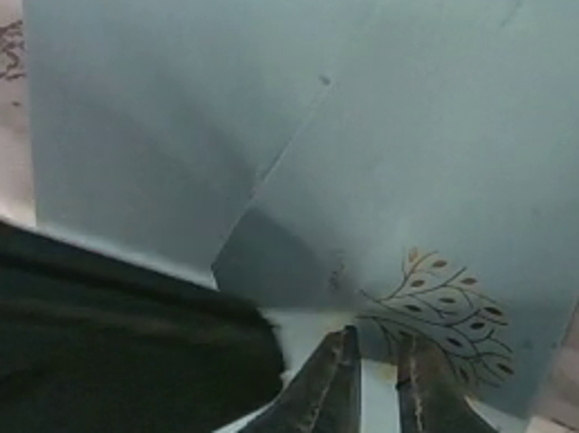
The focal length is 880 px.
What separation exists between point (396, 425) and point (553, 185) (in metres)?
0.057

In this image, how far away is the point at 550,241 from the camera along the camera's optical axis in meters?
0.125

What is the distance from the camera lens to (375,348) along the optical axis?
154mm

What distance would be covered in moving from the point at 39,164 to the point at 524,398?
10.8cm

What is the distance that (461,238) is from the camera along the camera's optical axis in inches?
5.30

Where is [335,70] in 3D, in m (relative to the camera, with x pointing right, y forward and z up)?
(0.007, 0.135, 0.022)

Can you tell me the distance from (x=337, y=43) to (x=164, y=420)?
63 millimetres

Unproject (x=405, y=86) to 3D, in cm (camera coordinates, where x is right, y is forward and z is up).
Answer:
(1.7, 12.9, 1.9)

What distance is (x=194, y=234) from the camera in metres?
0.170

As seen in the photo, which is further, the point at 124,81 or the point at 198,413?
the point at 124,81

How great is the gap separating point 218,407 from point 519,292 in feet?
0.164

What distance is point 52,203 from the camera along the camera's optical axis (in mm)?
192

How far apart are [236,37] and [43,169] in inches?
2.52

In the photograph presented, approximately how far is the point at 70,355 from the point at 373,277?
1.99 inches

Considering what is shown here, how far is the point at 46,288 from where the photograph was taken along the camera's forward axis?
0.123 m

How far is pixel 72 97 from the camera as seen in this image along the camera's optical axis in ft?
0.568

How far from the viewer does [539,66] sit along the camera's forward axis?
0.378 feet

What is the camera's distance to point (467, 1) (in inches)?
4.62

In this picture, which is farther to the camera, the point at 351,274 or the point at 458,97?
the point at 351,274

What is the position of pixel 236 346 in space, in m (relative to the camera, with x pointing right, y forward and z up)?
(-0.008, 0.134, -0.020)

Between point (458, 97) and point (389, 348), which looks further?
point (389, 348)
